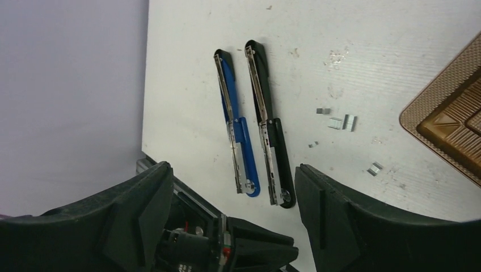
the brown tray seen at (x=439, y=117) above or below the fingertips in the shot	above
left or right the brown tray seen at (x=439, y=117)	right
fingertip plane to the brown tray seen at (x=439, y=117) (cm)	10.0
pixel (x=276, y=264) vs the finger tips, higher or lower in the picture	lower
